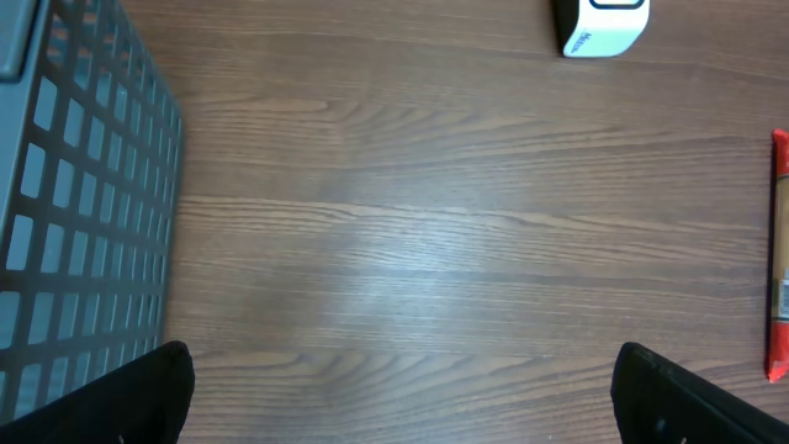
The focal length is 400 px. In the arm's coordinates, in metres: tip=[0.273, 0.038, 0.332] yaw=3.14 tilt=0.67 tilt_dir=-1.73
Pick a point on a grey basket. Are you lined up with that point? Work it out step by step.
Grey basket: pixel (91, 141)
Where the gripper would land if lowered straight down: (357, 320)
Gap right in the picture ≈ -0.173 m
Gap up in the picture ≈ 0.113 m
Picture right, in the arm's axes = (cos(yaw), sin(yaw)) = (cos(3.14), sin(3.14)) = (-1.000, 0.002)
Picture up, in the arm's axes = (-sin(yaw), cos(yaw)) = (-0.002, -1.000)
Move = gap right × picture right + gap up × picture up = -0.173 × (-1.000, 0.002) + 0.113 × (-0.002, -1.000) = (0.173, -0.113) m
New position = tip + move = (0.273, 0.038) + (0.173, -0.113) = (0.446, -0.075) m
Distance to move = √(0.173² + (-0.113)²) = 0.207 m
Lined up (within 0.02 m)? 0.207 ≥ 0.02, so no
